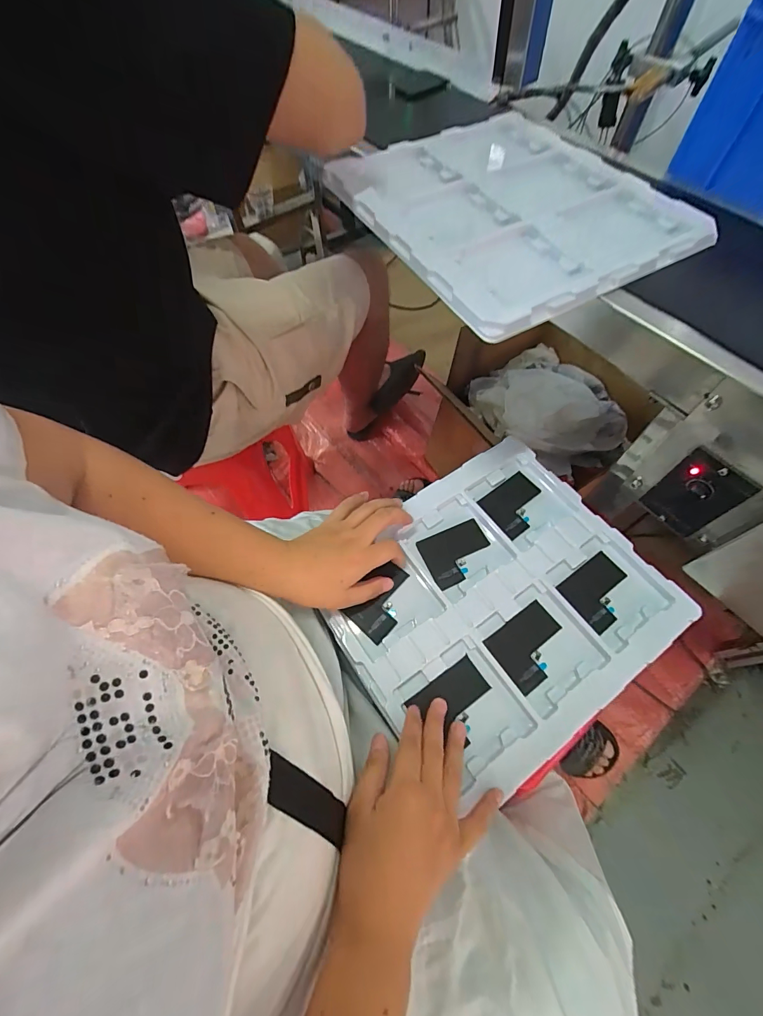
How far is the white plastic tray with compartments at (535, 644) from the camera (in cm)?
42.3
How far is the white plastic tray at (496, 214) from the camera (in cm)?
42.1
